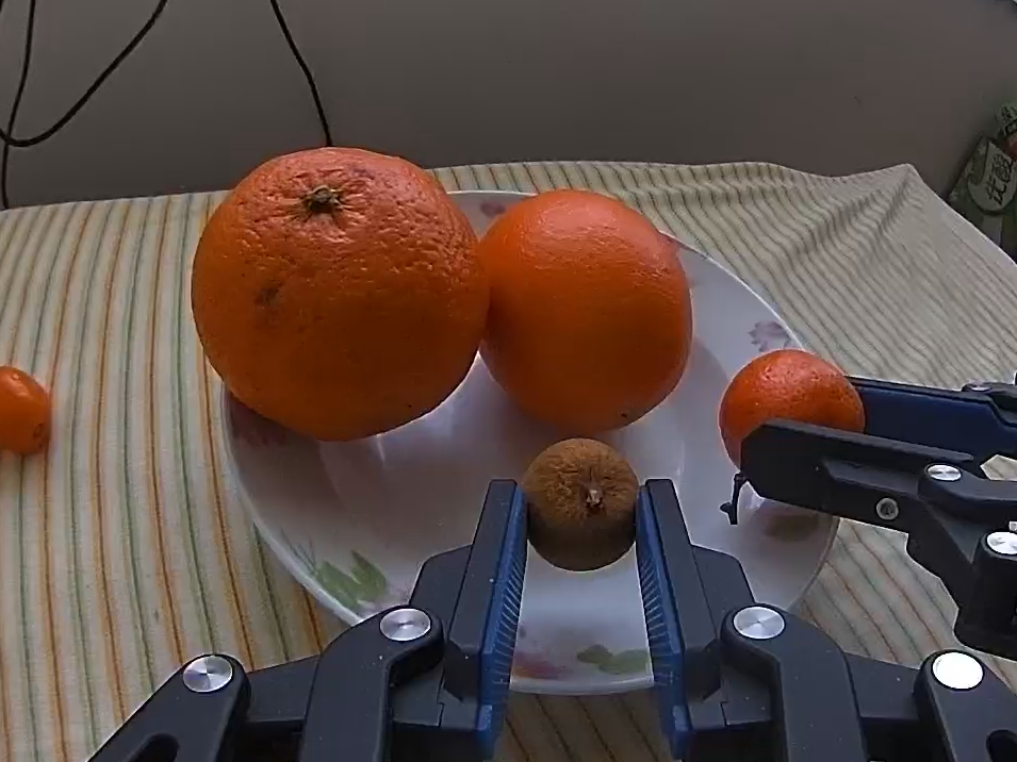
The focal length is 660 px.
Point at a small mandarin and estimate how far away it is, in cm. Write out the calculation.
Pixel: (787, 397)
Edges: (717, 420), (850, 380)
Size in the image = sqrt((850 - 717)^2 + (420 - 380)^2) = 139 px
Physical size: about 3.5 cm
Distance = focal length * physical size / size in the image = 660 * 3.5 / 139 = 16.6 cm
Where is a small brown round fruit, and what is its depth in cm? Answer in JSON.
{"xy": [581, 503], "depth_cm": 11.9}
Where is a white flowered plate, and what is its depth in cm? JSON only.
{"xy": [382, 562], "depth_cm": 13.9}
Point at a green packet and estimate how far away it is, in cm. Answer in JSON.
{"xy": [1016, 168], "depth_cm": 67.9}
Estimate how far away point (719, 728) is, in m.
0.07
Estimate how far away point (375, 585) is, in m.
0.13
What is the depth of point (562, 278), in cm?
16.7
